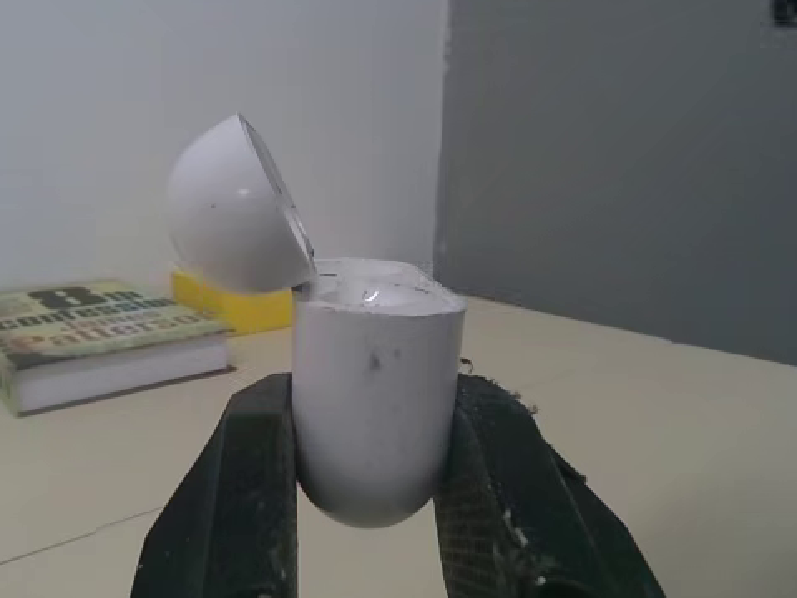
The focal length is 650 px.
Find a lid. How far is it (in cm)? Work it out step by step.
Pixel: (236, 231)
Edge pixels: (198, 140), (262, 291)
Apparent span = sqrt((262 - 198)^2 + (291 - 140)^2) = 164 px
Real span ≈ 1.9 cm
Depth = focal length * real span / apparent span = 650 * 1.9 / 164 = 7.5 cm
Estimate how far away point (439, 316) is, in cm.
7.4
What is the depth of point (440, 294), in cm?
7.8
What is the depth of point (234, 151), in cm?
7.3
